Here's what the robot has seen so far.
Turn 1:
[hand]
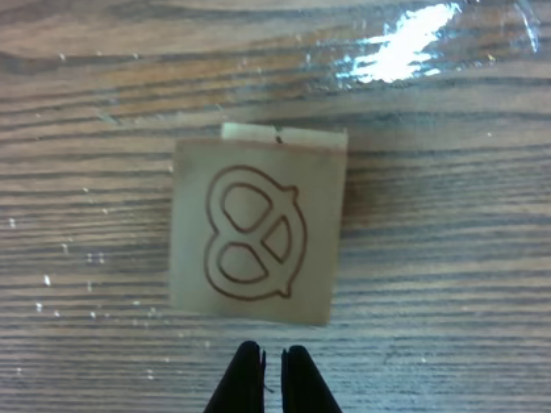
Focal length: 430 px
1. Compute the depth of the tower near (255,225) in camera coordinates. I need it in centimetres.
7
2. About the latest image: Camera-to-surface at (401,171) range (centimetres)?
13
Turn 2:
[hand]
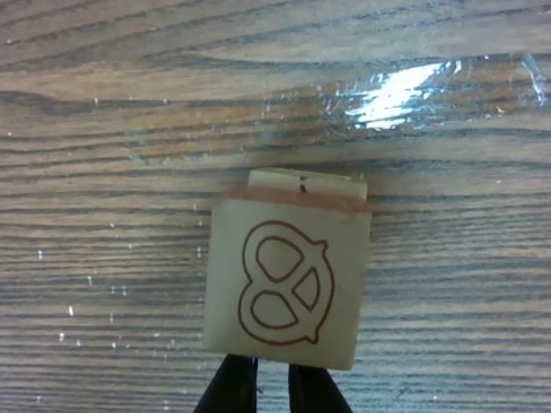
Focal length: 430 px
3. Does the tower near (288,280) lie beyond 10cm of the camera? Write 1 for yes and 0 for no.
0
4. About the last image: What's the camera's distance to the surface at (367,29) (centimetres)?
13
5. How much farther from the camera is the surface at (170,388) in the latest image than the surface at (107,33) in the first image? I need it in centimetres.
2
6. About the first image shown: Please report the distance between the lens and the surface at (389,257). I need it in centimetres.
13
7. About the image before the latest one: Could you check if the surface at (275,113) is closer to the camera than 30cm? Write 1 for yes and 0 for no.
1
